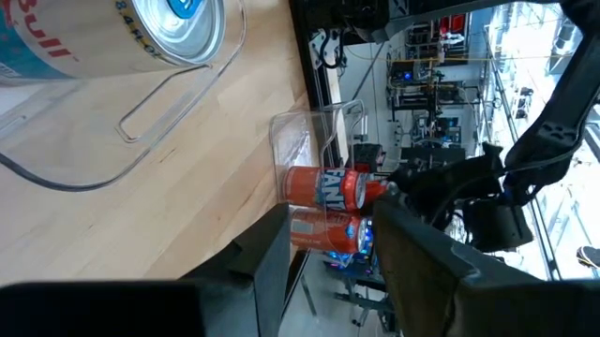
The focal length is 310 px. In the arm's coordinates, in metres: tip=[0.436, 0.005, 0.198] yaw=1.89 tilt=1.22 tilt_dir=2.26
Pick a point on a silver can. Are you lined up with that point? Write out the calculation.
Silver can: pixel (69, 38)
Spot straight below the gripper: (5, 196)
Gap right in the image ~ -0.024 m, ignoring height (the point only appears right of the landing spot because of the viewpoint)
Gap up in the image ~ 0.071 m
Image right, in the arm's axes = (cos(yaw), sin(yaw)) = (cos(1.89), sin(1.89)) = (-0.314, 0.949)
Image up, in the arm's axes = (-sin(yaw), cos(yaw)) = (-0.949, -0.314)
Move = gap right * image right + gap up * image up = -0.024 * (-0.314, 0.949) + 0.071 * (-0.949, -0.314) = (-0.060, -0.045) m
New position = tip + move = (0.436, 0.005) + (-0.060, -0.045) = (0.376, -0.040) m
Distance to move = sqrt((-0.060)**2 + (-0.045)**2) = 0.075 m
Lined up (within 0.02 m)? 0.075 >= 0.02, so no
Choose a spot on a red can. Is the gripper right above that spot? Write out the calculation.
Red can: pixel (330, 188)
Spot straight below the gripper: (5, 196)
Gap right in the image ~ 0.339 m
Gap up in the image ~ -0.016 m, ignoring height (the point only appears above the landing spot because of the viewpoint)
Image right, in the arm's axes = (cos(yaw), sin(yaw)) = (cos(1.89), sin(1.89)) = (-0.314, 0.949)
Image up, in the arm's axes = (-sin(yaw), cos(yaw)) = (-0.949, -0.314)
Move = gap right * image right + gap up * image up = 0.339 * (-0.314, 0.949) + (-0.016) * (-0.949, -0.314) = (-0.091, 0.327) m
New position = tip + move = (0.436, 0.005) + (-0.091, 0.327) = (0.345, 0.332) m
Distance to move = sqrt((-0.091)**2 + 0.327**2) = 0.339 m
Lined up (within 0.02 m)? 0.339 >= 0.02, so no
